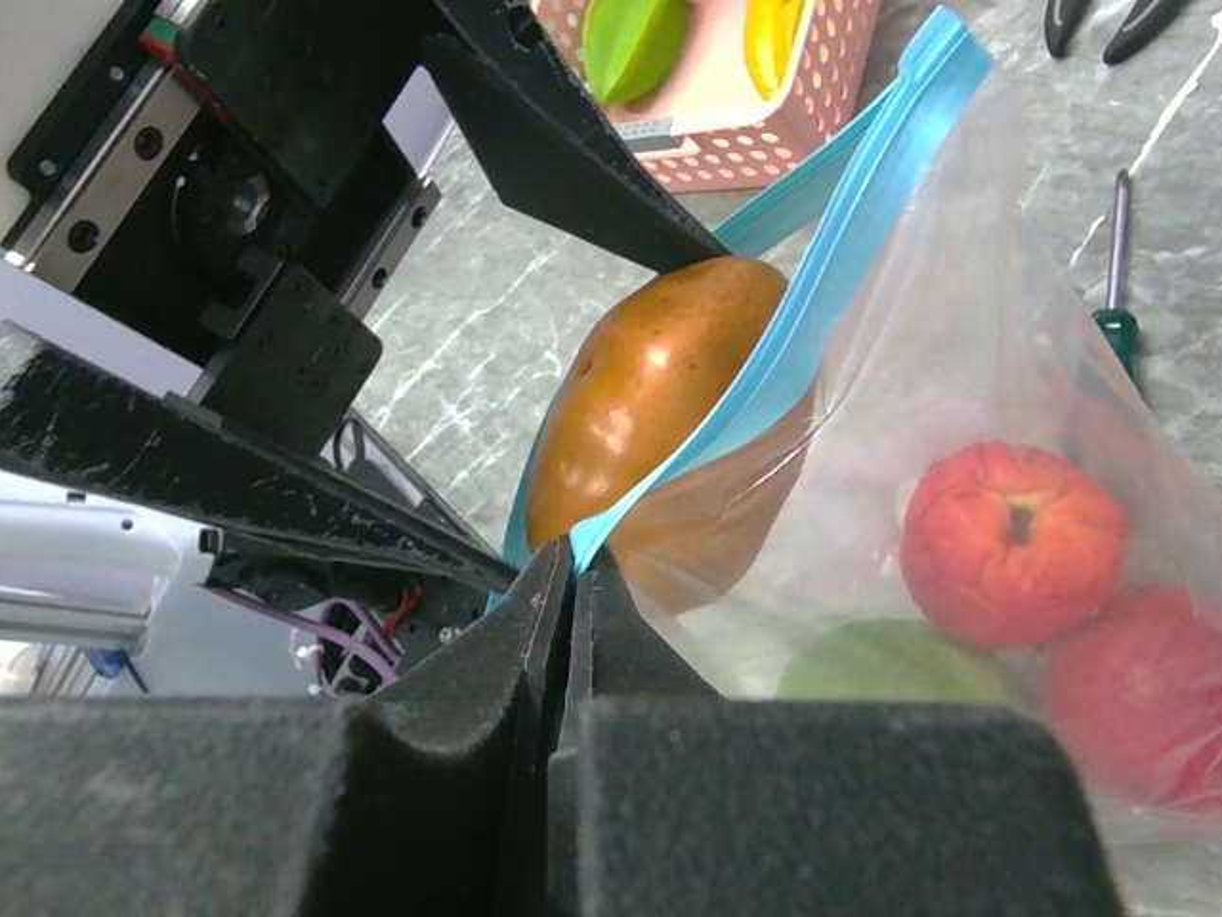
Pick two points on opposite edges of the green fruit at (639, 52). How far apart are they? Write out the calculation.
Physical span ≈ 6.4 cm
Edge pixels: (583, 52), (680, 52)
Span in the image = 680 − 583 = 97 px
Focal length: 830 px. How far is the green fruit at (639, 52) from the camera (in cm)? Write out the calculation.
Distance = focal length × physical span ÷ span in the image = 830 × 6.4 ÷ 97 = 54.8 cm
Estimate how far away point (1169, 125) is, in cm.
36.5
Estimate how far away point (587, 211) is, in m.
0.206
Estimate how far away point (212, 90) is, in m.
0.146
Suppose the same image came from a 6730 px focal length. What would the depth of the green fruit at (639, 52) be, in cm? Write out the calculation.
Distance = focal length × physical span ÷ span in the image = 6730 × 6.4 ÷ 97 = 444.0 cm
